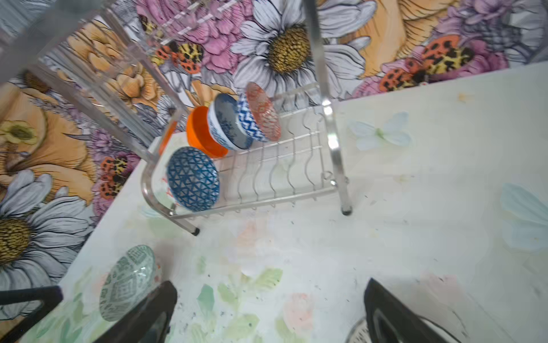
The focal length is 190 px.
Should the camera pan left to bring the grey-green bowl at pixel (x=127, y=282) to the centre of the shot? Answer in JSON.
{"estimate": "yes"}
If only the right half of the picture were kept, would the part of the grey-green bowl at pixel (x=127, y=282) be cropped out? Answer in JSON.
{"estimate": "yes"}
